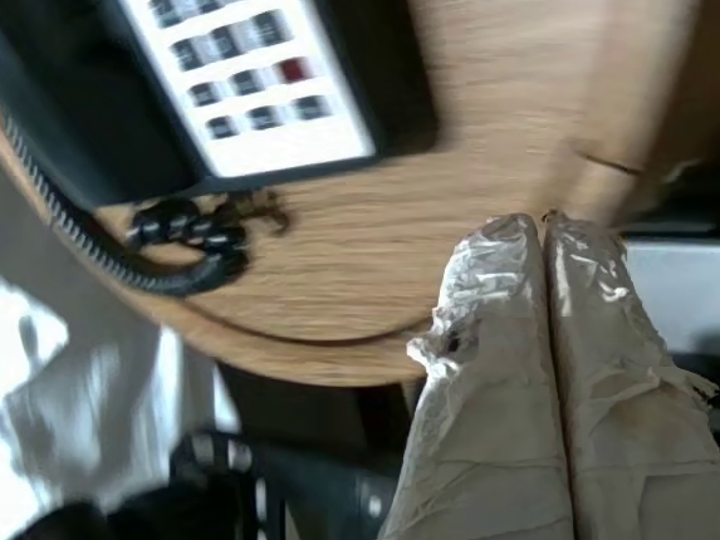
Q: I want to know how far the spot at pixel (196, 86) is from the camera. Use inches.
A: I'd estimate 11.3 inches.
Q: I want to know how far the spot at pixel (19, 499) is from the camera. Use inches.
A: I'd estimate 31.8 inches.
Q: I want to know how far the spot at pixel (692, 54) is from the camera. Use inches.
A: I'd estimate 8.1 inches.
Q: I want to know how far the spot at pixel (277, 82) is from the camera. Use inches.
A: I'd estimate 10.4 inches.
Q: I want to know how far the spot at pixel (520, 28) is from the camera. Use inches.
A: I'd estimate 9.1 inches.
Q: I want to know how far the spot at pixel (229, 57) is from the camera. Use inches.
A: I'd estimate 10.6 inches.
